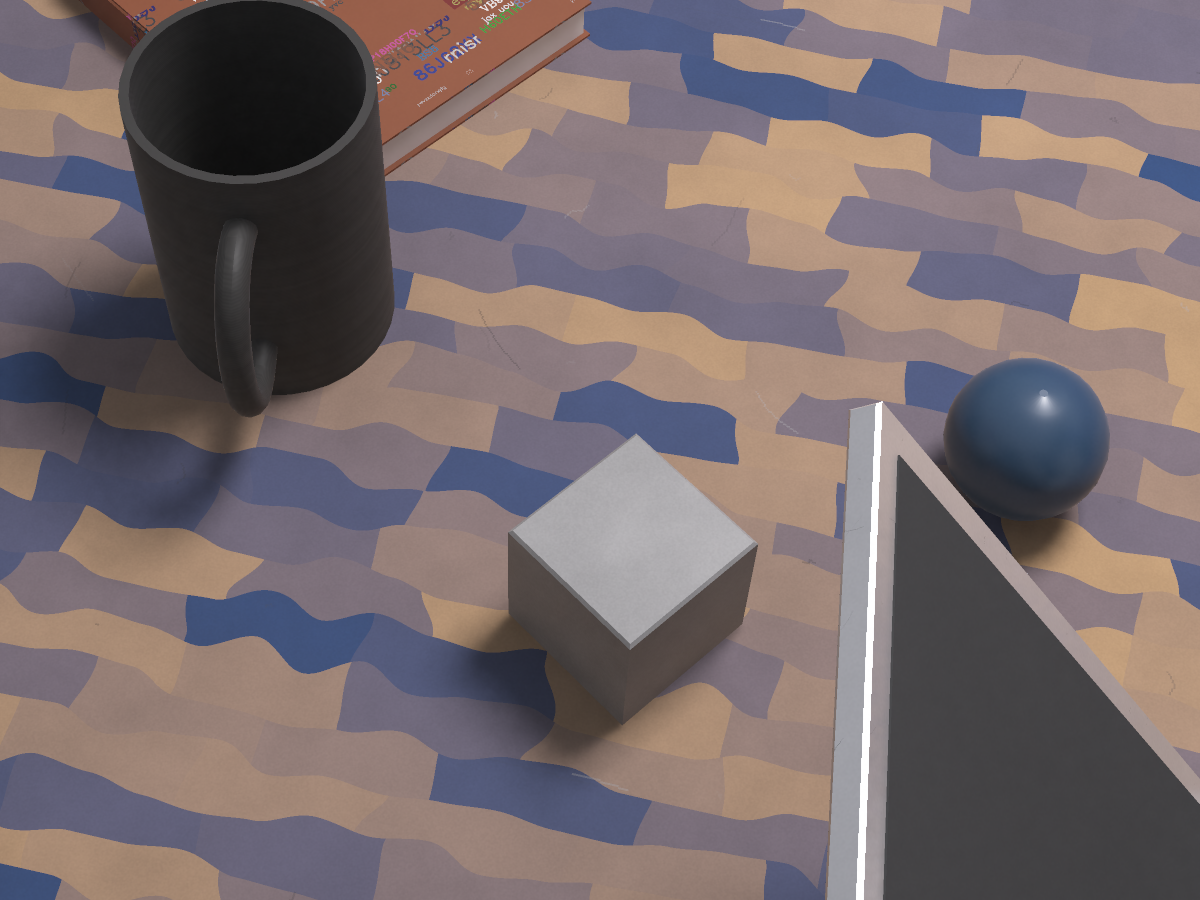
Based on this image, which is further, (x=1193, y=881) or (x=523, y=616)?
(x=523, y=616)

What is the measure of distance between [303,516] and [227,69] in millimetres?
140

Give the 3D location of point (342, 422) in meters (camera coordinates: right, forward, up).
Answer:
(-0.083, 0.651, 0.009)

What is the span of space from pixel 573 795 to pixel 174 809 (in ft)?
0.37

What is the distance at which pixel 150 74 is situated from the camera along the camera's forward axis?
0.60m

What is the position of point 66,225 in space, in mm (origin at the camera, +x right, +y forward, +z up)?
(-181, 690, 76)

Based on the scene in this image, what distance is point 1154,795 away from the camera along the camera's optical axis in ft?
1.75

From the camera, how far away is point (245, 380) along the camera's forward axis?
0.59m

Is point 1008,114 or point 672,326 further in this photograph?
point 1008,114

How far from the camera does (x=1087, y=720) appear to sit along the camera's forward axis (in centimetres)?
50.1

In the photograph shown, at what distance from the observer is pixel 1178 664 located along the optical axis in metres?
0.61

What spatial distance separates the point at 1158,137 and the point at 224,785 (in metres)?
0.40

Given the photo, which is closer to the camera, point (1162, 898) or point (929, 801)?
point (929, 801)

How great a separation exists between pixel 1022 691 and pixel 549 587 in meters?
0.16

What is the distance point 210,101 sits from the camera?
635mm

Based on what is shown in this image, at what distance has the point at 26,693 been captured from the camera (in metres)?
0.60

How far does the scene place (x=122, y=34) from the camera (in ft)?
2.41
